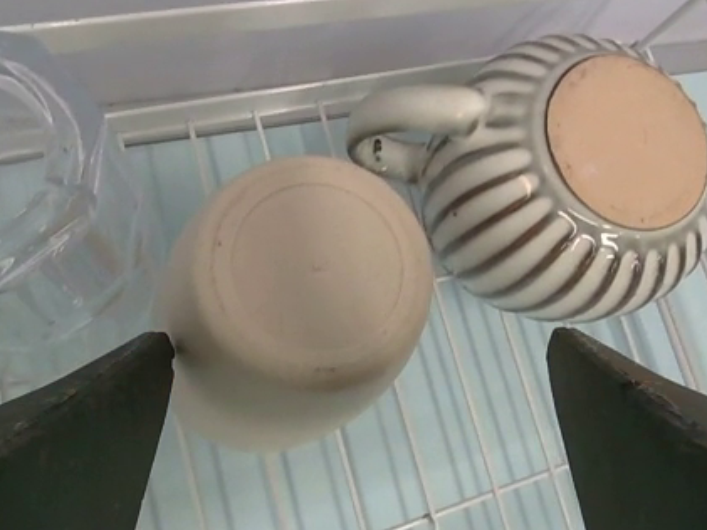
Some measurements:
Can you tell how far the spot at (74, 141) is from the camera in centimeters?
15.6cm.
Give the depth of the spot at (657, 153) relative to the camera. (Unit: centimeters)
20.5cm.
How far is the spot at (640, 0) to the spot at (398, 136) in centimeters?
17.4cm.
i need the depth for the spot at (20, 143)
(Unit: centimeters)
15.3cm.
How far back from the lens is the spot at (640, 0) in centimeters?
32.8cm.
